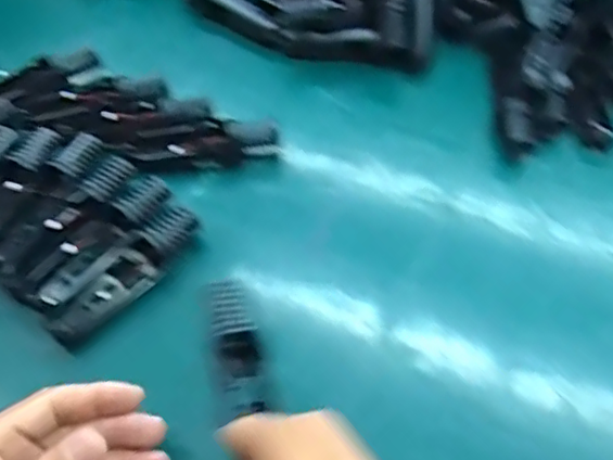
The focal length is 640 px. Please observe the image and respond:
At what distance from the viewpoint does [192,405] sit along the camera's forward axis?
1.304 ft

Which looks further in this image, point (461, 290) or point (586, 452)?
point (461, 290)

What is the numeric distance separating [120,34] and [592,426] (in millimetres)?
540

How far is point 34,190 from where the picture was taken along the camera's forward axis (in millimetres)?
470

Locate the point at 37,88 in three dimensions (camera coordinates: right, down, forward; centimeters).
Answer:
(-22.4, -11.8, 54.0)

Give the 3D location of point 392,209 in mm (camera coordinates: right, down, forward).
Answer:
(65, -15, 478)

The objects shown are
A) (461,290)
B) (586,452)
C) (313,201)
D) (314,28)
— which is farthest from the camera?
(314,28)

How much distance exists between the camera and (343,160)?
51.5cm

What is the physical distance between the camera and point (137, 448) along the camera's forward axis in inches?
14.03

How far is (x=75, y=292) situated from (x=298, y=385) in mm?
179

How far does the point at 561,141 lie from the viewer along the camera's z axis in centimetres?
51.4

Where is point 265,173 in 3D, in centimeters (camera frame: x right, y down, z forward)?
(-3.3, -4.5, 50.7)

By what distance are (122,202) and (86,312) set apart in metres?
0.081

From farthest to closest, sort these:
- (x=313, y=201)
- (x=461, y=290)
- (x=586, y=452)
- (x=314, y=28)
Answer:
(x=314, y=28) > (x=313, y=201) > (x=461, y=290) > (x=586, y=452)

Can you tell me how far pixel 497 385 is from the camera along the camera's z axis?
40.2 cm

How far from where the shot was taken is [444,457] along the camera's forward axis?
367mm

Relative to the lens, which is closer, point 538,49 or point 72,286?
point 72,286

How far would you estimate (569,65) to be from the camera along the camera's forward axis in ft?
1.715

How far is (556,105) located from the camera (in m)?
0.506

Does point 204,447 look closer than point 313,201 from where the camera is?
Yes

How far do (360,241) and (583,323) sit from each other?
164 millimetres

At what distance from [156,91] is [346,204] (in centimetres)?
18.8

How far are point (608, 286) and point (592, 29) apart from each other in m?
0.223
